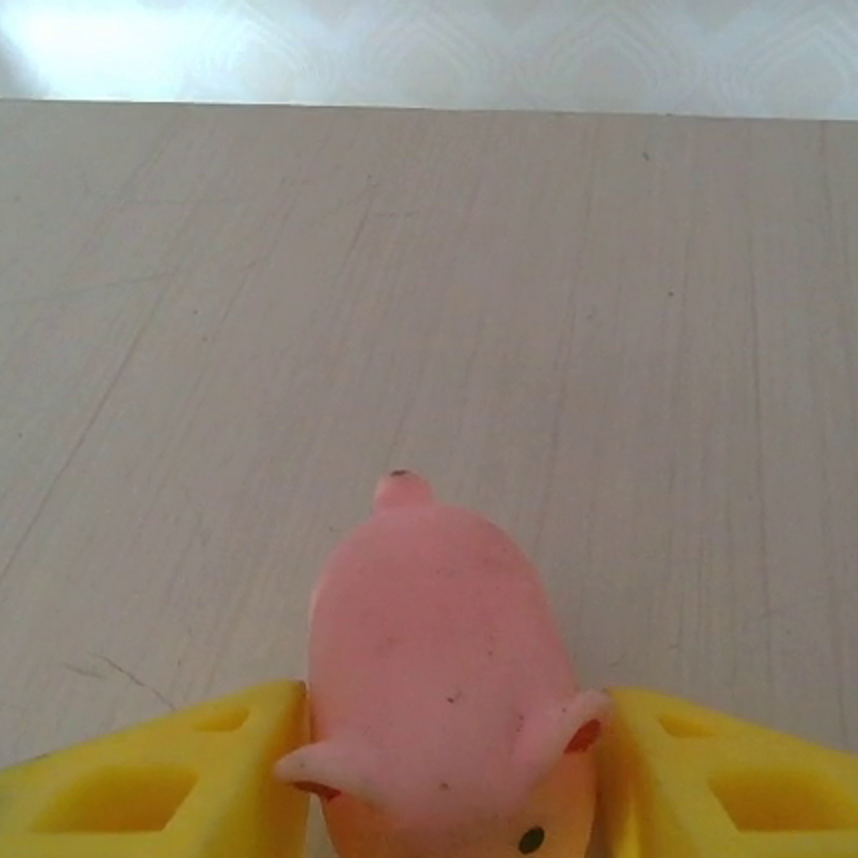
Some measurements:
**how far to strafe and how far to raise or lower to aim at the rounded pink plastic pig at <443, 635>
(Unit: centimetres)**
Left by 0.1 centimetres; up by 1.9 centimetres

